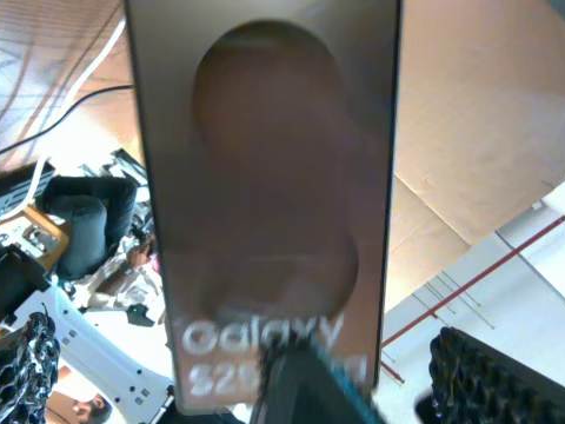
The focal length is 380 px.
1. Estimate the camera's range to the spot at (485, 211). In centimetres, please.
89
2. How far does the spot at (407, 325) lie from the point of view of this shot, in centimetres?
345
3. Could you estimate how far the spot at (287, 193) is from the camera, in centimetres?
12
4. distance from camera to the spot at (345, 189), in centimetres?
12
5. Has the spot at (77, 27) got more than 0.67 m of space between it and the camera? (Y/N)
N
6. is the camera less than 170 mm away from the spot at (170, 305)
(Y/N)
Y
